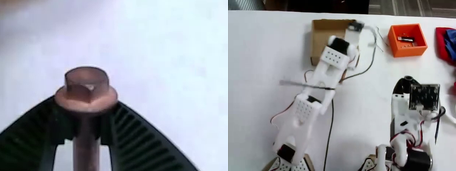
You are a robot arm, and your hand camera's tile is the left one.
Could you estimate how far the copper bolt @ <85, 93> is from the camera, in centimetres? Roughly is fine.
I'd say 12 centimetres.
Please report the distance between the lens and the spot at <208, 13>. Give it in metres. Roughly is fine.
Close to 0.19 metres.
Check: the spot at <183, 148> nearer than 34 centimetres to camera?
yes
